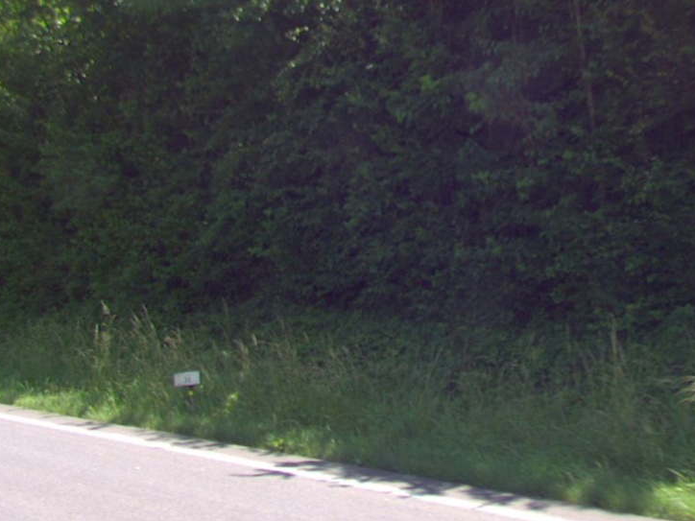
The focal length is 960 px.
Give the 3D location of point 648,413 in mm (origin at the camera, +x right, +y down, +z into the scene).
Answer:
(3046, 1497, 9444)

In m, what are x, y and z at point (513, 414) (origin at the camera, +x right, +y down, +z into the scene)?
(1.86, 1.68, 10.56)

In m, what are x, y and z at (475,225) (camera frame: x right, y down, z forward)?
(1.75, -0.46, 12.85)

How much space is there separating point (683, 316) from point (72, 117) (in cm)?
1372

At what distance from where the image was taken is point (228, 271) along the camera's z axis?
645 inches

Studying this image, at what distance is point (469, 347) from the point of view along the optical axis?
40.5 ft

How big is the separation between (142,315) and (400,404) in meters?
8.52

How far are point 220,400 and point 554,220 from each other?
14.3ft

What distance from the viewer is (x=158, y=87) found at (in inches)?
698

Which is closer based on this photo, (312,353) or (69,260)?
(312,353)

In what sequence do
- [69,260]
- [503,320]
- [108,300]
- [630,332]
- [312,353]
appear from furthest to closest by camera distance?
[69,260] → [108,300] → [312,353] → [503,320] → [630,332]

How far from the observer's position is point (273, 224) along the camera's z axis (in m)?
16.3

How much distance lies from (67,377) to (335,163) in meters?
5.09

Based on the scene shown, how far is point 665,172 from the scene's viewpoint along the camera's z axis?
1141cm

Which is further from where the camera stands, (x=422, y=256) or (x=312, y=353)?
(x=312, y=353)

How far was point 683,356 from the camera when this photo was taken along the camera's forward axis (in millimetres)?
10252

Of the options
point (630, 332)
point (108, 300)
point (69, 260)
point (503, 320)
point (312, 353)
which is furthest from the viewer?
point (69, 260)

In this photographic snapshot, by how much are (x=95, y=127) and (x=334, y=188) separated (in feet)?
24.1

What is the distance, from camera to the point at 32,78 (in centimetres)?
2042

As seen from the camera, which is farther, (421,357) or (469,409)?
(421,357)

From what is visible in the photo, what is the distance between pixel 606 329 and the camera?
36.9ft

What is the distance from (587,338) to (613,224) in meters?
1.40

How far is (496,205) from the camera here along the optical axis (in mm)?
11963
